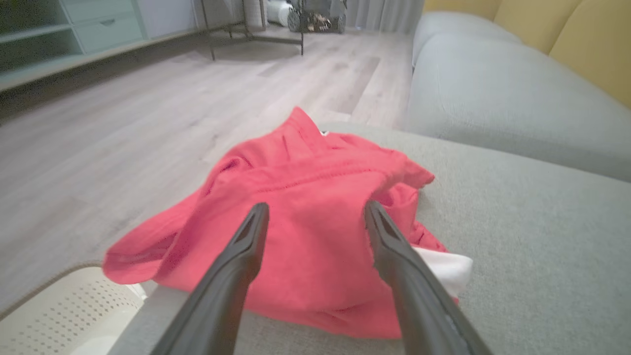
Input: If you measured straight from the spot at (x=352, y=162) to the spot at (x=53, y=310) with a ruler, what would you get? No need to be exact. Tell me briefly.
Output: ~0.62 metres
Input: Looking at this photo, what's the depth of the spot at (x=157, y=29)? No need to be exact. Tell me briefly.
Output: About 1.59 metres.
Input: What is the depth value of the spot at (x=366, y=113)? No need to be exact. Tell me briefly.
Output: Somewhere near 1.26 metres.
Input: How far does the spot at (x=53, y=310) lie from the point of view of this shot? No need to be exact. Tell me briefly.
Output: Depth: 0.41 metres.
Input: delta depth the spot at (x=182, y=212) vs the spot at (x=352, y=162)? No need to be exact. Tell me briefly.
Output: 0.12 metres farther.
